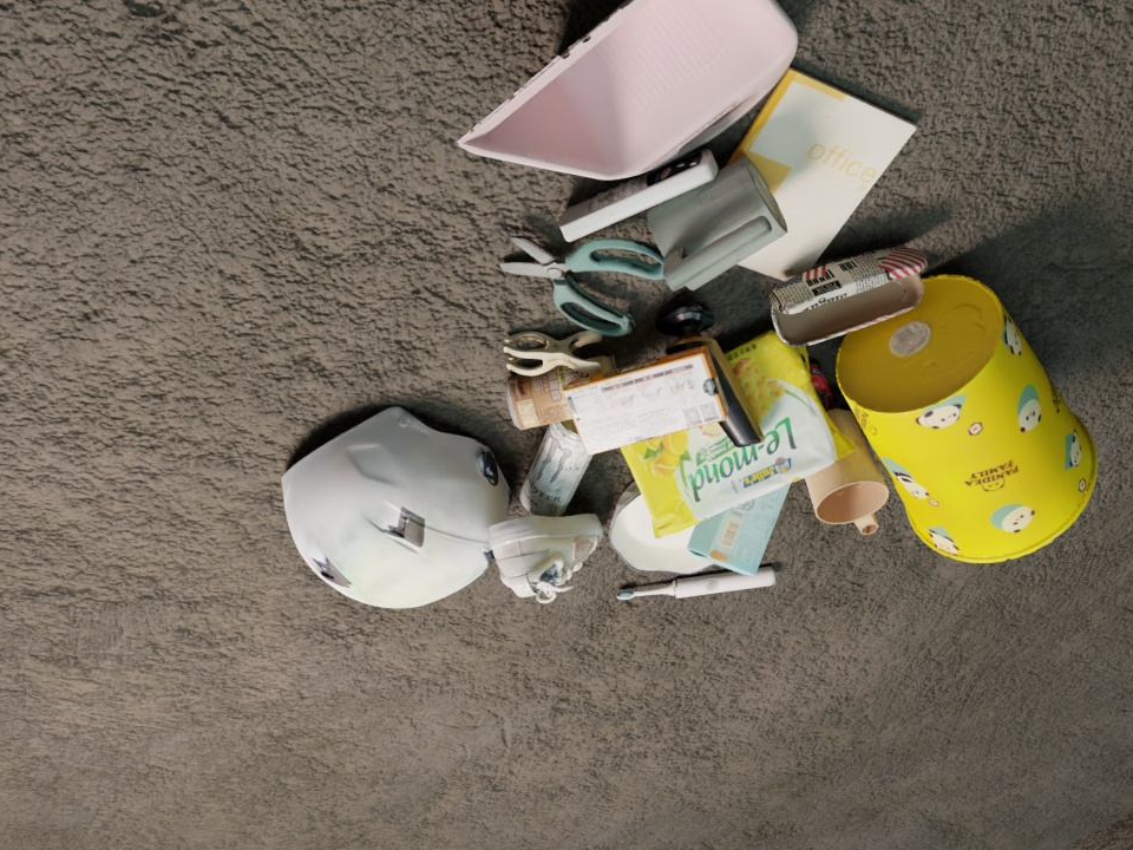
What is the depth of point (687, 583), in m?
1.479
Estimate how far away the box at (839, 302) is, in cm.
108.7
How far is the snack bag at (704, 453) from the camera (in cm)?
117.8
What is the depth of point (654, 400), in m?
1.075
